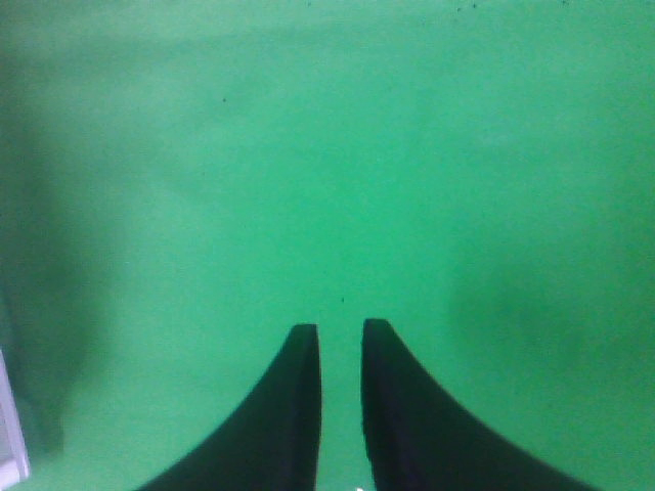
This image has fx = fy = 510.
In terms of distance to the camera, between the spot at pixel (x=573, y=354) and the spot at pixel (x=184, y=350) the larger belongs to the spot at pixel (x=184, y=350).
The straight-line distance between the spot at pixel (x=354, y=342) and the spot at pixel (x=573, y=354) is 111 mm.
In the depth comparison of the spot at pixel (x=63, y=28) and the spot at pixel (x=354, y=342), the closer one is the spot at pixel (x=354, y=342).
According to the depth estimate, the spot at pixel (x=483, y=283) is 192 mm from the camera.
